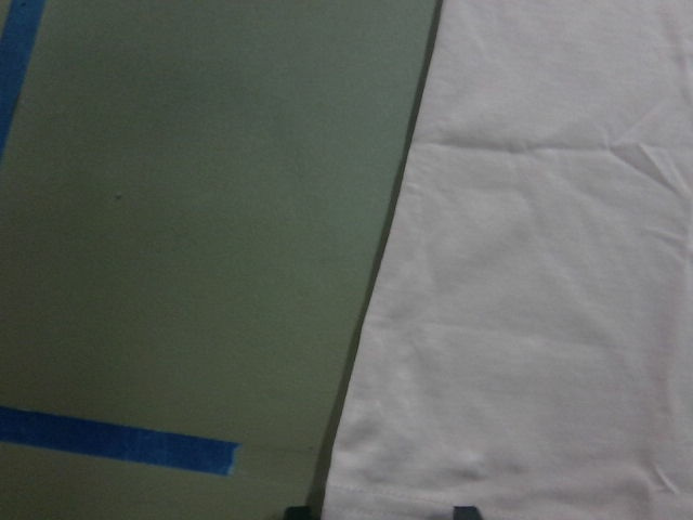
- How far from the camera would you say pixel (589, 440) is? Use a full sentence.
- In this image, the depth of pixel (589, 440) is roughly 17.4 cm.
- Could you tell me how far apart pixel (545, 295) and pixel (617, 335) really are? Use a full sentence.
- Going straight from pixel (545, 295) to pixel (617, 335) covers 3.0 cm.
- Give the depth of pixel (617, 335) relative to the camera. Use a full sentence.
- The distance between the camera and pixel (617, 335) comes out to 17.9 cm.
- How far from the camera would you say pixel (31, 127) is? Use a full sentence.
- Pixel (31, 127) is at a depth of 16.5 cm.
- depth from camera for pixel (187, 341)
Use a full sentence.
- From the look of it, pixel (187, 341) is 16.4 cm from the camera.
